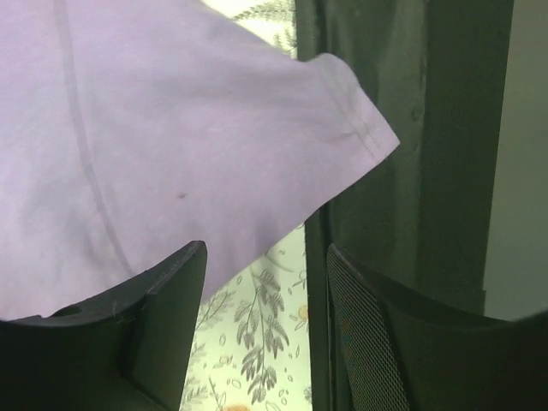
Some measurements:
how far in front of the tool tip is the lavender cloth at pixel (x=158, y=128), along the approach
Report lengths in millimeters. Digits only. 72
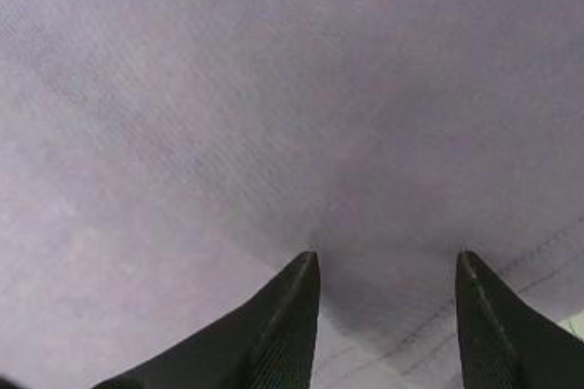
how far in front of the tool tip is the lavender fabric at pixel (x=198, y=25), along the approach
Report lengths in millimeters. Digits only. 27
